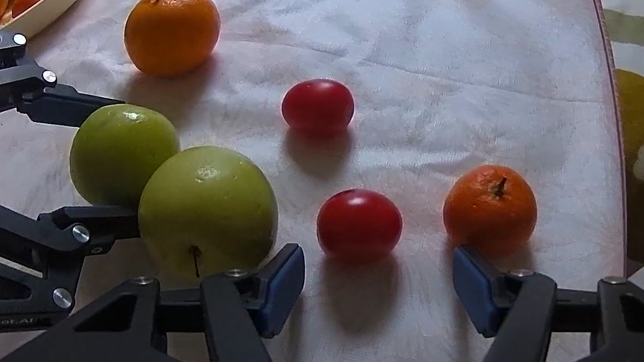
Q: Can the hand, opened 1 centimetre, get around the red tomato seen at (358, 224)?
A: No.
Q: Out of the orange seen at (173, 27) and the white cloth seen at (460, 69), which is closer in?
A: The orange.
Q: Between the white cloth seen at (460, 69) and the orange seen at (173, 27), what's the distance?
A: 16.8 centimetres.
